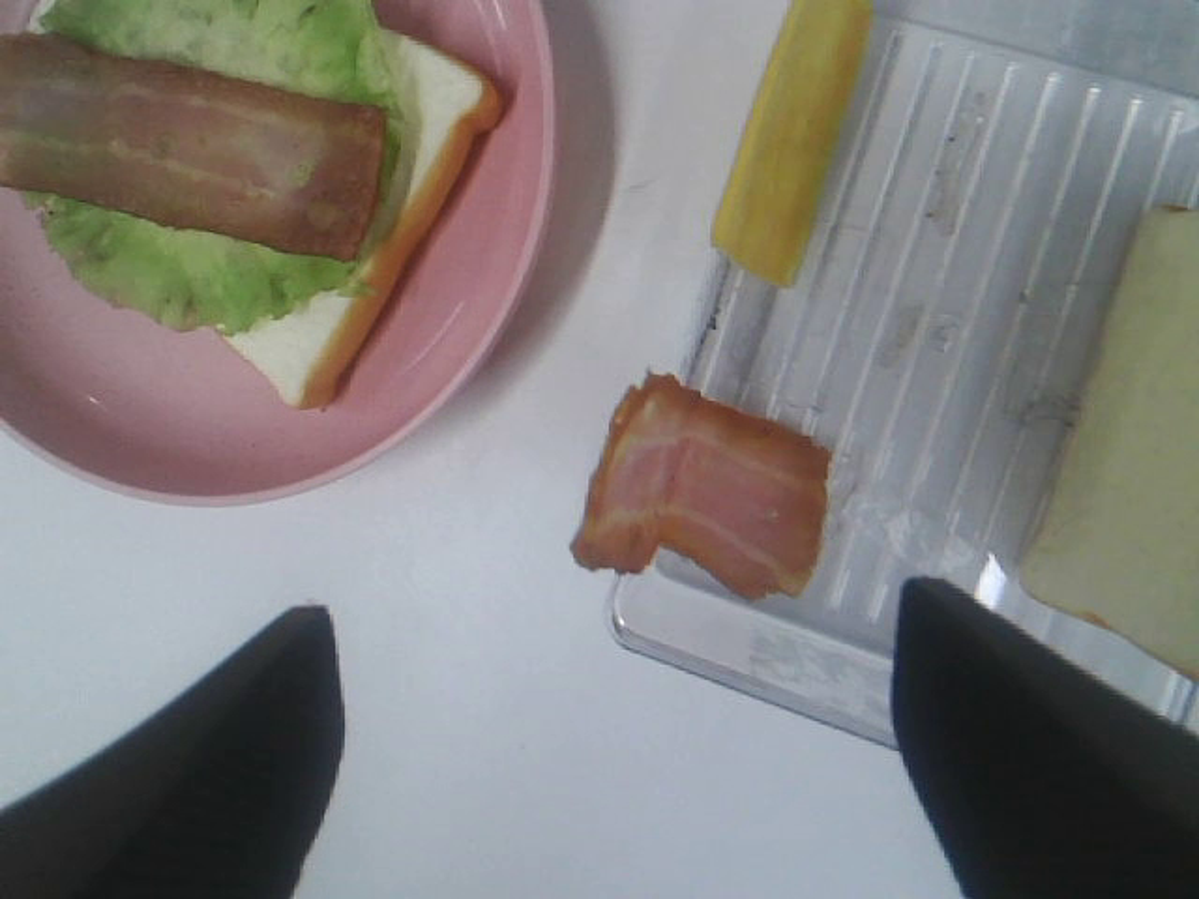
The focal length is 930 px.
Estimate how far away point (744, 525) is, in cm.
25.3
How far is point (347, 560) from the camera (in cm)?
29.5
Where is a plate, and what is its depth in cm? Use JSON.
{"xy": [156, 412], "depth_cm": 28.9}
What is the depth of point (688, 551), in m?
0.23
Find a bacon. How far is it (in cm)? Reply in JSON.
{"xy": [173, 145], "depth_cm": 26.1}
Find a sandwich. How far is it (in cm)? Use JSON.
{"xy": [293, 294], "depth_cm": 26.1}
